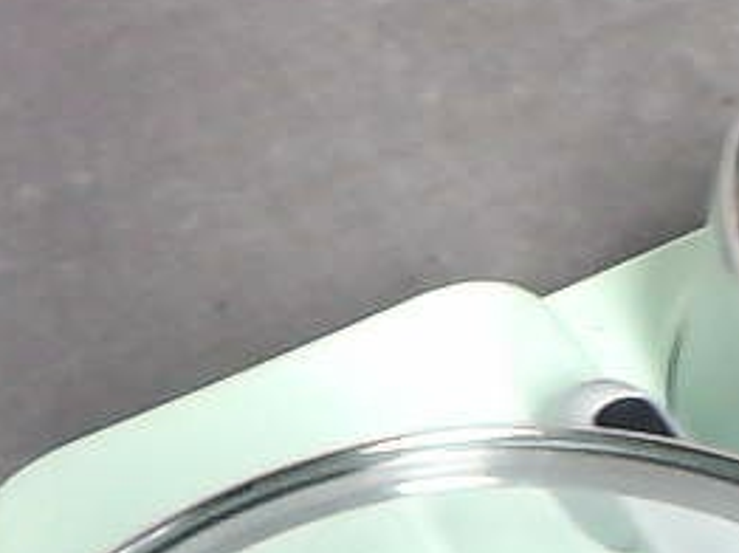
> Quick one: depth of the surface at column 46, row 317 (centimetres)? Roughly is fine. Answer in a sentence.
Relative to the camera, the surface at column 46, row 317 sits at a depth of 47 cm.
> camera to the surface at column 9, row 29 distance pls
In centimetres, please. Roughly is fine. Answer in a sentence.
From where the picture was taken, the surface at column 9, row 29 is about 56 cm away.
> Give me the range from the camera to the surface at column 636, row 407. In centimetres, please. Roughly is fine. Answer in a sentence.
From the viewpoint of this photo, the surface at column 636, row 407 is 29 cm away.
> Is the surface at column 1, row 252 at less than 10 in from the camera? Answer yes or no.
no
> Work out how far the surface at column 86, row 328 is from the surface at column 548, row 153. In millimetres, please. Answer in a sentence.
Going straight from the surface at column 86, row 328 to the surface at column 548, row 153 covers 188 mm.
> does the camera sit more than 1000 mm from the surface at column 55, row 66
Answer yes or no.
no
